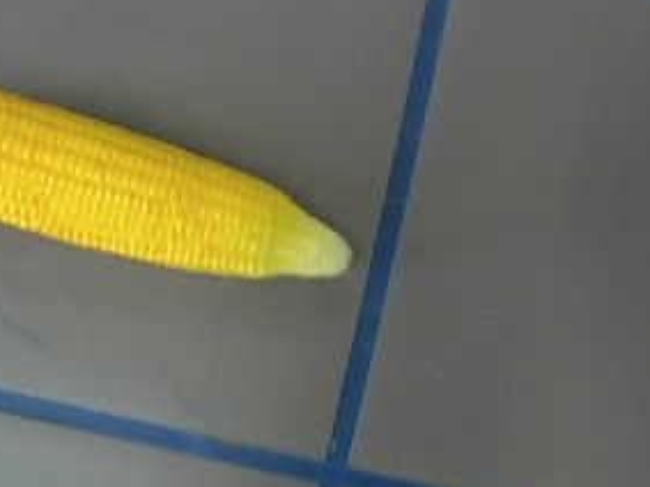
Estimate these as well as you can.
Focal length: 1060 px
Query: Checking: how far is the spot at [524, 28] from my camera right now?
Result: Looks like 0.480 meters.
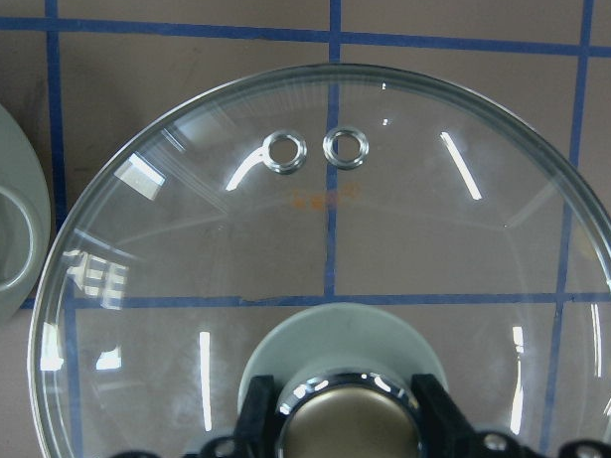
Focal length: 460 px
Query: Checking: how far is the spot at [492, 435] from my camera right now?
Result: Looks like 0.110 meters.
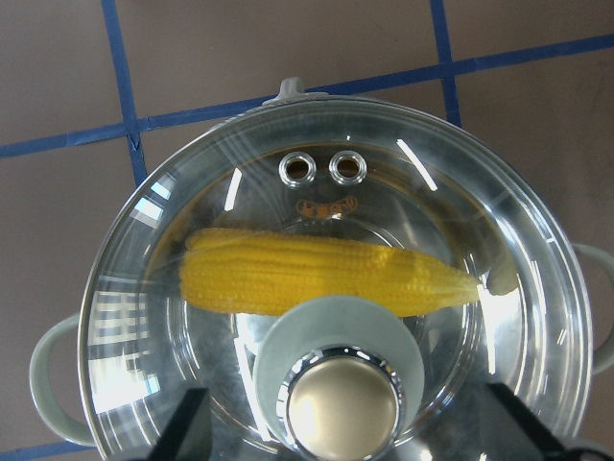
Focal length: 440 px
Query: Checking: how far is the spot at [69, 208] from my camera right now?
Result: Looks like 0.340 meters.
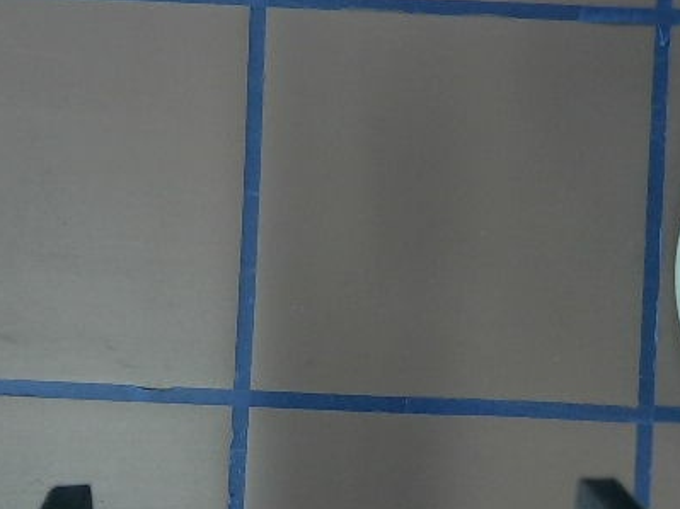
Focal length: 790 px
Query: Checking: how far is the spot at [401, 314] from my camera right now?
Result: Looks like 0.477 meters.
